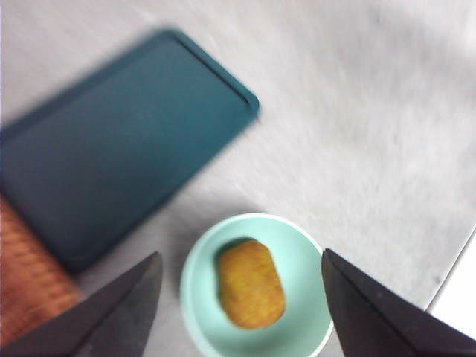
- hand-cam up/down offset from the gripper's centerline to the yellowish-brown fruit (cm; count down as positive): +11
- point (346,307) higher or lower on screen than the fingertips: lower
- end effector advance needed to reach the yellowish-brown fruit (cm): 11
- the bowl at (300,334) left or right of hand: right
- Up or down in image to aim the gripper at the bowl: down
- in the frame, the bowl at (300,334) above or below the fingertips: below
